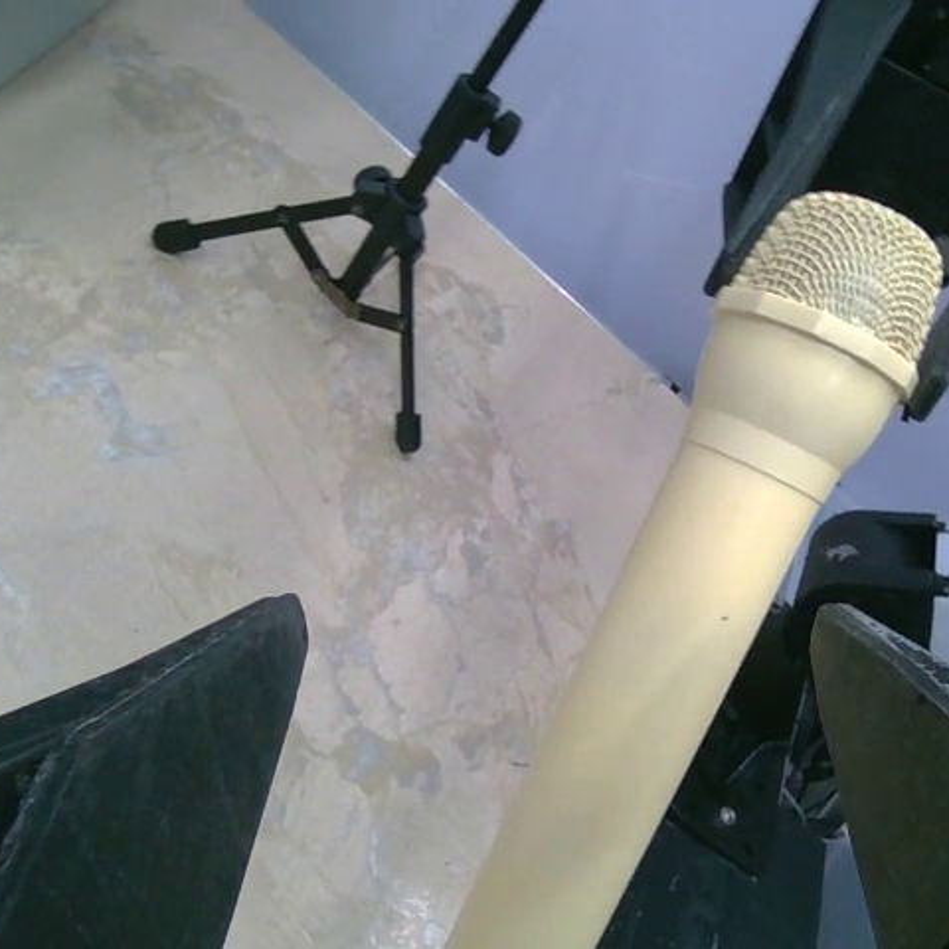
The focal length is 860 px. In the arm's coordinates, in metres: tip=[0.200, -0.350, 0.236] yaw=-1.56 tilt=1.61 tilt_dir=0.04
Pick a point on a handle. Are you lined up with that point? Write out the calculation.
Handle: at (698, 613)
Where the gripper would land if lowered straight down: (185, 943)
Gap right in the image ≈ 0.039 m
Gap up in the image ≈ 0.022 m
Image right, in the arm's axes = (cos(yaw), sin(yaw)) = (cos(-1.56), sin(-1.56)) = (0.011, -1.000)
Image up, in the arm's axes = (-sin(yaw), cos(yaw)) = (1.000, 0.011)
Move = gap right × image right + gap up × image up = 0.039 × (0.011, -1.000) + 0.022 × (1.000, 0.011) = (0.022, -0.039) m
Goal = tip + move = (0.200, -0.350) + (0.022, -0.039) = (0.222, -0.389) m
Length of the move = √(0.022² + (-0.039)²) = 0.045 m
Lined up (within 0.02 m)? 0.045 ≥ 0.02, so no
